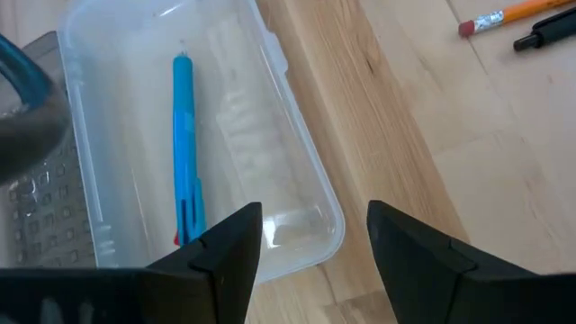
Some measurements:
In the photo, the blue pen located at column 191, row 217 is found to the left of the gripper.
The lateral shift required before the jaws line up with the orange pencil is 0.105 m to the right.
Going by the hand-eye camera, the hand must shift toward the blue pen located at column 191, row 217 down.
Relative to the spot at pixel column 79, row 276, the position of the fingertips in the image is higher.
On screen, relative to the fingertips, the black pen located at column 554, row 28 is higher.
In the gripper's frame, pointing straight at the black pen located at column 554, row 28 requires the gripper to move up.
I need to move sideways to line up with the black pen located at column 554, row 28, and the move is 0.124 m to the right.
